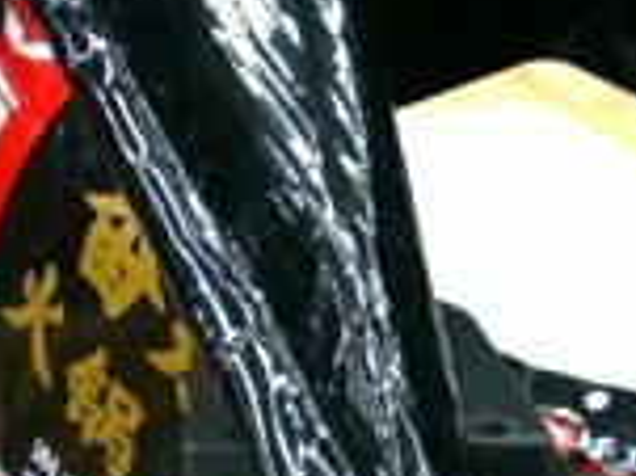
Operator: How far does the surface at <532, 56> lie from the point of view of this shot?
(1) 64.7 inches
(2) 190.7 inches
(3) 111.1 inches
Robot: (1)
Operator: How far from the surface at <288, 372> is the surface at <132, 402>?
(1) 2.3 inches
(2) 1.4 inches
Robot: (1)
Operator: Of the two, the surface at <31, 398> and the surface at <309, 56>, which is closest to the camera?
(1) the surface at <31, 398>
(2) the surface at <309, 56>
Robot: (2)
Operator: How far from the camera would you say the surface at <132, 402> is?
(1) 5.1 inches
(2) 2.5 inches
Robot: (1)
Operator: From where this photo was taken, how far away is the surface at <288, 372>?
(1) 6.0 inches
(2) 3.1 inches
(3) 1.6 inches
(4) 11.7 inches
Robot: (2)
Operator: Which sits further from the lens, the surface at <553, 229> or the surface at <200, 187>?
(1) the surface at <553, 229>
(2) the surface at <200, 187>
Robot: (1)
